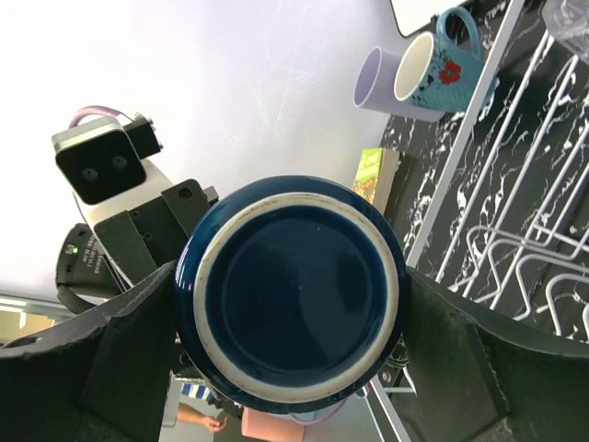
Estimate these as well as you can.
Q1. Ignore everything else; how wide is the dark blue mug seen at (291, 272)? In cm, please. Roughly is fine. Leave out the unit.
A1. 8

Q2. Which of the dish rack seen at (537, 246) and the teal mug seen at (438, 74) is the camera farther from?
A2. teal mug

Q3. Of the handle seen at (440, 27) and the dark blue mug seen at (291, 272), which has the smaller depth?
A3. dark blue mug

